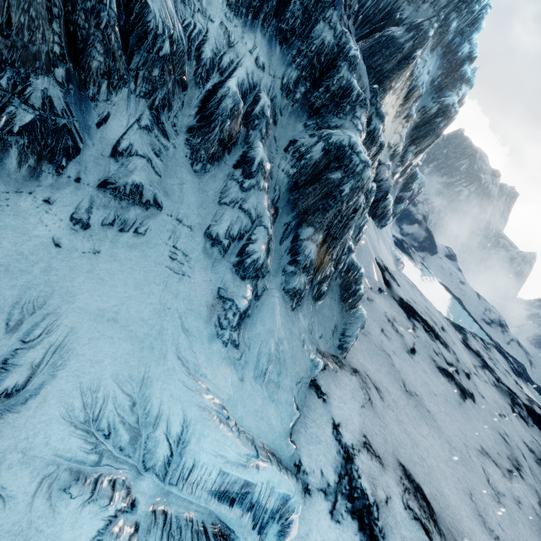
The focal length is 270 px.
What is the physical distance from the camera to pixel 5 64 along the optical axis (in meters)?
2.03

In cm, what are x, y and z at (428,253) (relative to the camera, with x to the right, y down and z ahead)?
(2666, -291, 4550)

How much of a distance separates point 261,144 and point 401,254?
101 ft

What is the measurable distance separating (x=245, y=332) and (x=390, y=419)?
4287 mm

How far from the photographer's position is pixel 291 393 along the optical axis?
4043mm

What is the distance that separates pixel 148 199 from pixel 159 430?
222 cm

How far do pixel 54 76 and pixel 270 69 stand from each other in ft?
10.6

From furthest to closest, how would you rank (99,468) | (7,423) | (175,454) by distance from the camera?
(175,454) > (99,468) > (7,423)

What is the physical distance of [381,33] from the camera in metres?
14.5

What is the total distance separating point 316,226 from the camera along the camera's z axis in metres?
4.65

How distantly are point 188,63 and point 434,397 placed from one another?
10125mm

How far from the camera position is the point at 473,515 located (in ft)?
18.6

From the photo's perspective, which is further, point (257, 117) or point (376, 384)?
point (376, 384)

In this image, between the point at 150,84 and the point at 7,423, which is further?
the point at 150,84

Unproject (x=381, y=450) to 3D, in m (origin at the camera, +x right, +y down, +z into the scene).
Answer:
(1.93, 3.14, 4.71)

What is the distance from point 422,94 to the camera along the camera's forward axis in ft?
56.4

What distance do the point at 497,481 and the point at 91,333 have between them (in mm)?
10384

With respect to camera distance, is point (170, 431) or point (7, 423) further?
point (170, 431)

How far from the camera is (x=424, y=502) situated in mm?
4633

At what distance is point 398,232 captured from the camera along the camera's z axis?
150 feet

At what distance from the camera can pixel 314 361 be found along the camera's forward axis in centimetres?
491

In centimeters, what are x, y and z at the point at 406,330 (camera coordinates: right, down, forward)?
(515, 226, 1027)

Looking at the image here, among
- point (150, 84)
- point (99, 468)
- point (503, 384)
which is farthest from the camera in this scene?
point (503, 384)
